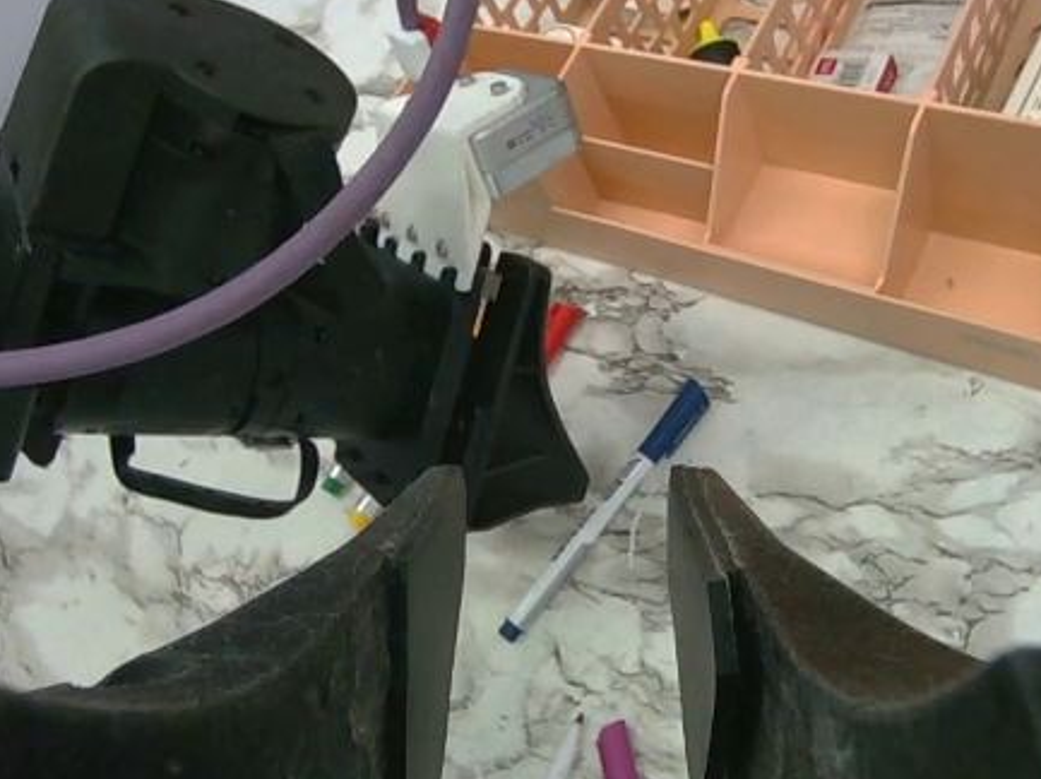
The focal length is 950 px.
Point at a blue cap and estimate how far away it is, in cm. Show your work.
Location: (688, 409)
Edge pixels: (649, 460), (700, 390)
Span in the image = √((700 − 649)² + (460 − 390)²) = 87 px
Real span ≈ 3.9 cm
Depth = focal length × real span ÷ span in the image = 950 × 3.9 ÷ 87 = 42.6 cm
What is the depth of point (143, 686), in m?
0.066
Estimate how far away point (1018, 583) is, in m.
0.360
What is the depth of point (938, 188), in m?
0.401
